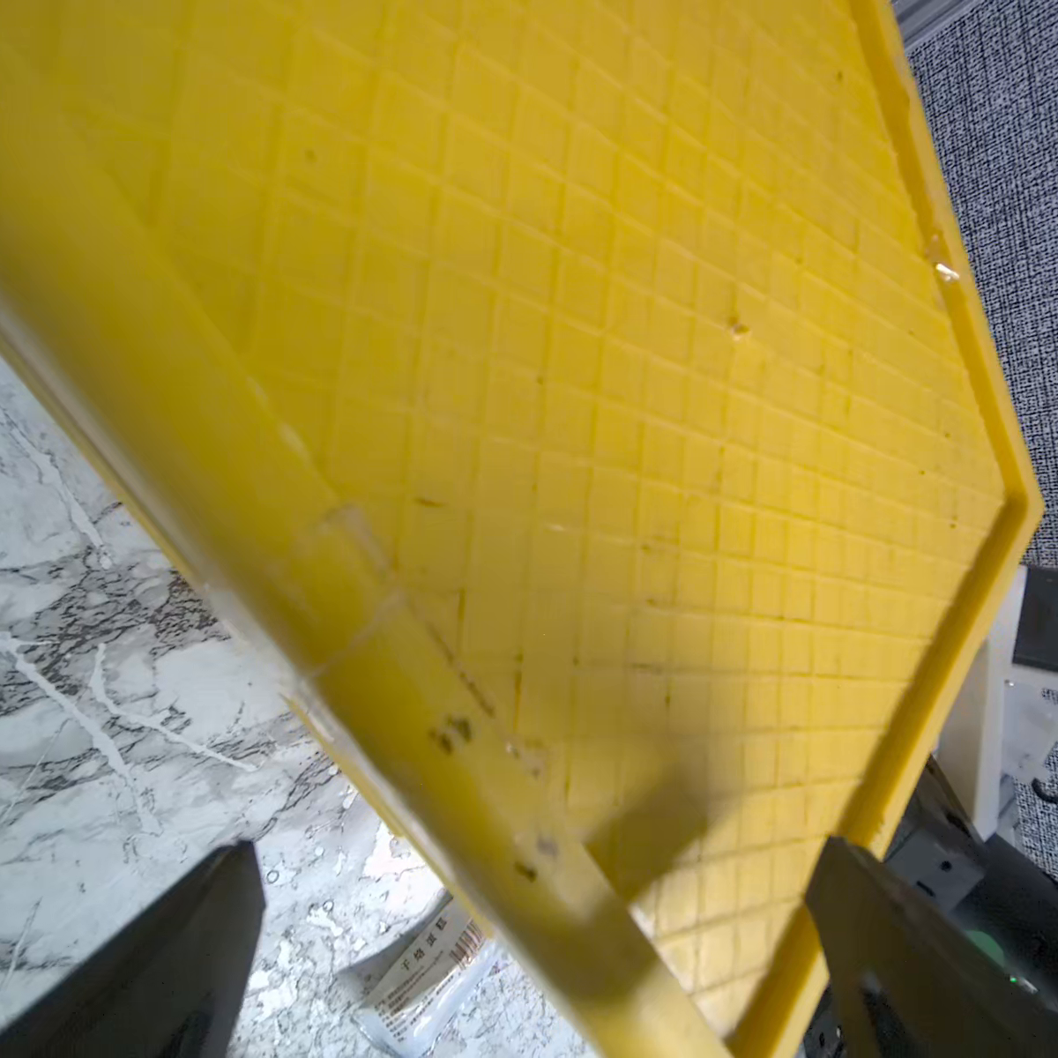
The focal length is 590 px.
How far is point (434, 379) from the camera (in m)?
0.080
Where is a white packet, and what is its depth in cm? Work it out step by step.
Position in the image: (406, 1011)
Edges: (397, 959), (459, 1007)
Span in pixels = √((459 − 397)² + (1007 − 959)²) = 78 px
Physical span ≈ 3.6 cm
Depth = focal length × physical span ÷ span in pixels = 590 × 3.6 ÷ 78 = 27.2 cm
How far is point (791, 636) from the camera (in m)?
0.123
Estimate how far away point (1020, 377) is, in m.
0.577
